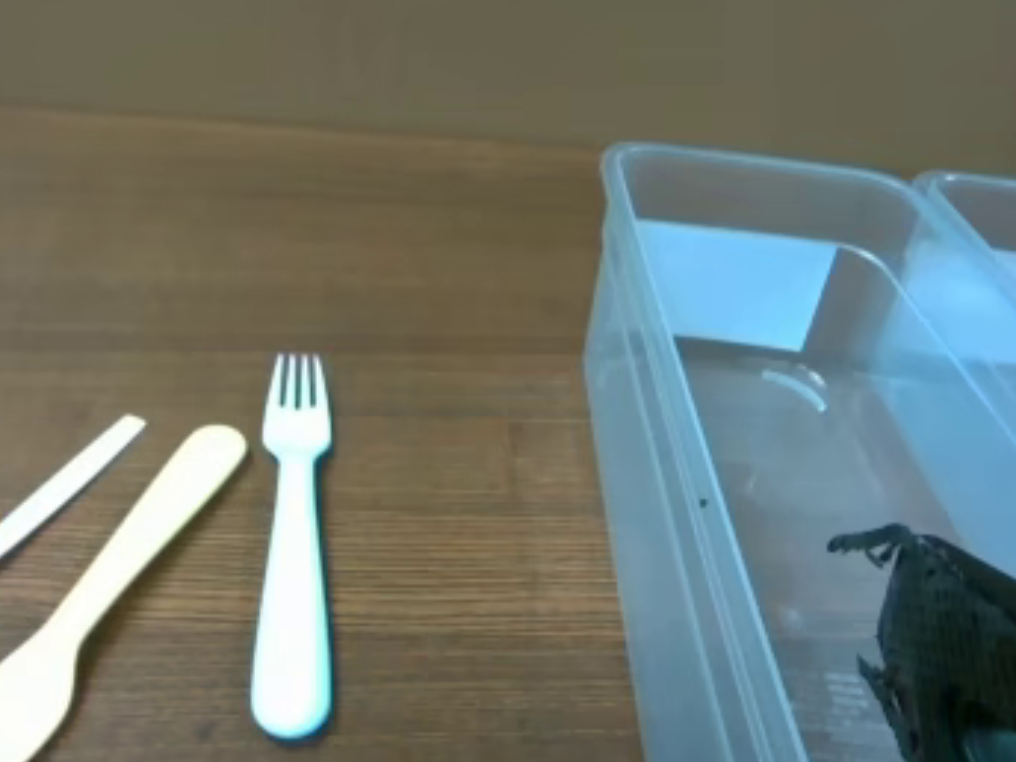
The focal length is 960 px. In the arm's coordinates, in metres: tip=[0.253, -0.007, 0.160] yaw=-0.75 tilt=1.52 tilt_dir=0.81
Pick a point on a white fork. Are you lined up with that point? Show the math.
White fork: at (293, 609)
Spot straight below the gripper: below the picture
Offset right in the picture ≈ -0.022 m
Offset up in the picture ≈ 0.134 m
Picture right, in the arm's axes = (cos(yaw), sin(yaw)) = (cos(-0.75), sin(-0.75)) = (0.732, -0.682)
Picture up, in the arm's axes = (-sin(yaw), cos(yaw)) = (0.682, 0.732)
Move = offset right * picture right + offset up * picture up = -0.022 * (0.732, -0.682) + 0.134 * (0.682, 0.732) = (0.075, 0.113) m
Goal = tip + move = (0.253, -0.007) + (0.075, 0.113) = (0.328, 0.106) m
Distance to move = sqrt(0.075^2 + 0.113^2) = 0.136 m
Lined up (within 0.02 m)? 0.136 >= 0.02, so no
